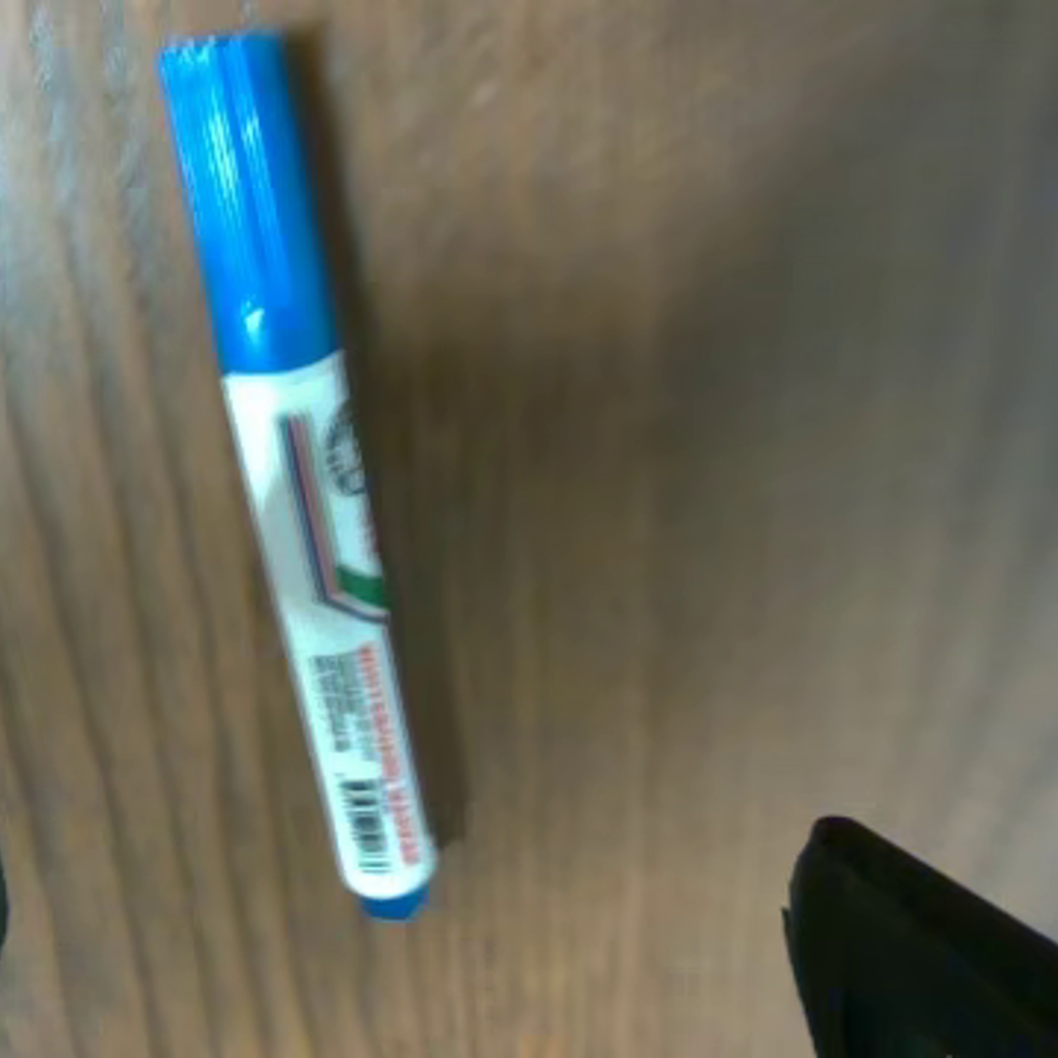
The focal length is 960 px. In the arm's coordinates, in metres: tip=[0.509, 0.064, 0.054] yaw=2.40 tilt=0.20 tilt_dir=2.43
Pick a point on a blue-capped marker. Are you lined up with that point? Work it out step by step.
Blue-capped marker: pixel (227, 98)
Where the gripper would land: (320, 629)
Gap right in the image ≈ -0.009 m
Gap up in the image ≈ 0.069 m
Image right, in the arm's axes = (cos(yaw), sin(yaw)) = (cos(2.40), sin(2.40)) = (-0.737, 0.675)
Image up, in the arm's axes = (-sin(yaw), cos(yaw)) = (-0.675, -0.737)
Move = gap right × image right + gap up × image up = -0.009 × (-0.737, 0.675) + 0.069 × (-0.675, -0.737) = (-0.040, -0.057) m
Target = tip + move = (0.509, 0.064) + (-0.040, -0.057) = (0.469, 0.007) m
Distance to move = √((-0.040)² + (-0.057)²) = 0.070 m
Lined up (within 0.02 m)? 0.070 ≥ 0.02, so no
